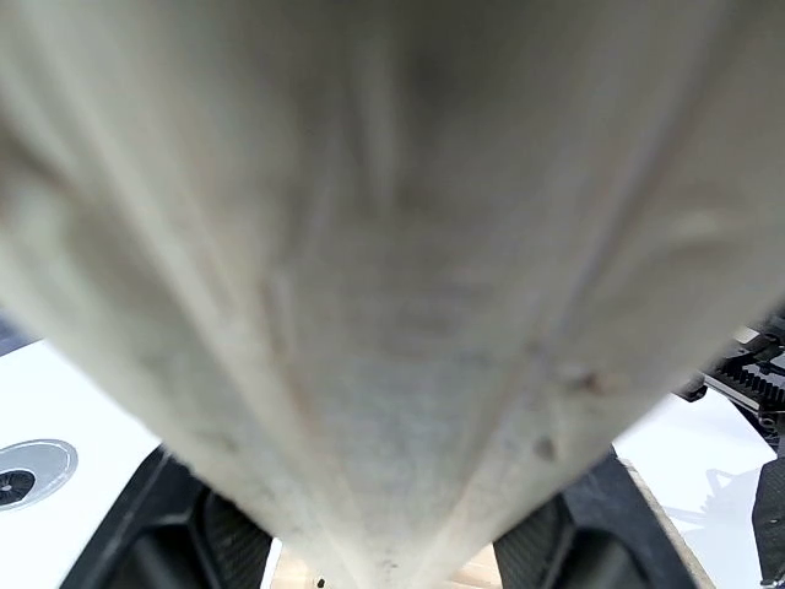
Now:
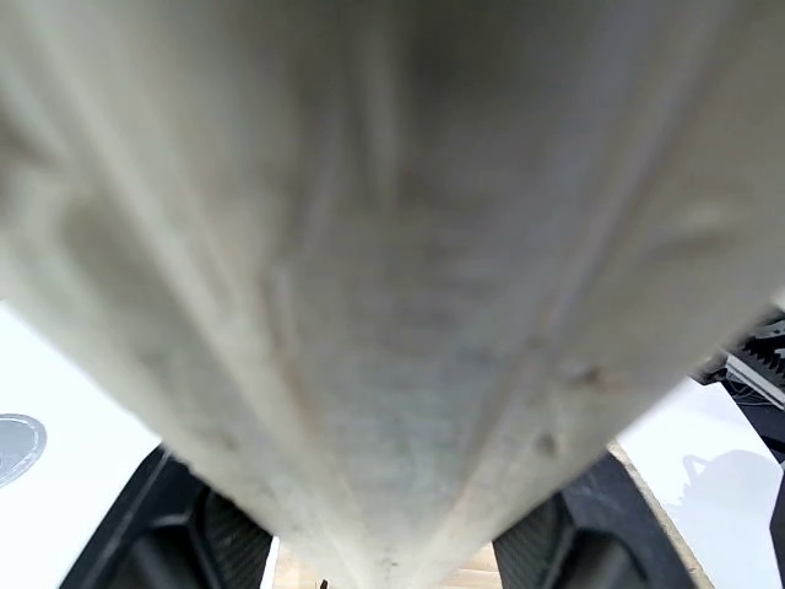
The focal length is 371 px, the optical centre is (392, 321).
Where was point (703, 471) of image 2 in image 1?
[728, 484]
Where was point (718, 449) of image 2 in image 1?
[740, 463]
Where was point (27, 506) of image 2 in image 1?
[57, 521]
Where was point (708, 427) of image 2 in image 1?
[728, 441]
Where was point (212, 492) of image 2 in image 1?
on the gripper
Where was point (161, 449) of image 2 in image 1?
on the gripper
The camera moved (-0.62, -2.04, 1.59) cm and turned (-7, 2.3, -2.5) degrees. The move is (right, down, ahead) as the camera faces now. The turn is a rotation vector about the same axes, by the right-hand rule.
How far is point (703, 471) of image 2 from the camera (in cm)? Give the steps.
In image 1: (728, 484)
Lens distortion: small
Corrected for the turn = (728, 484) rotated by (7, -2.3, 2.5) degrees = (682, 441)
Shift in y = 441 - 471 = -30 px
Pixels from centre = 441 - 321 = 120 px
Depth = (focal length × move down - pixels from centre × move ahead) / shift = (371 × (-2.04) - 120 × 1.59) / (-30) = (-756.84 - 190.8) / (-30) = -947.64 / (-30) = 31.6 cm
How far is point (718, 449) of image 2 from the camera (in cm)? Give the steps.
In image 1: (740, 463)
Lens distortion: small
Corrected for the turn = (740, 463) rotated by (7, -2.3, 2.5) degrees = (695, 423)
Shift in y = 423 - 449 = -26 px
Pixels from centre = 423 - 321 = 102 px
Depth = (focal length × move down - pixels from centre × move ahead) / shift = (371 × (-2.04) - 102 × 1.59) / (-26) = (-756.84 - 162.18) / (-26) = -919.02 / (-26) = 35.3 cm
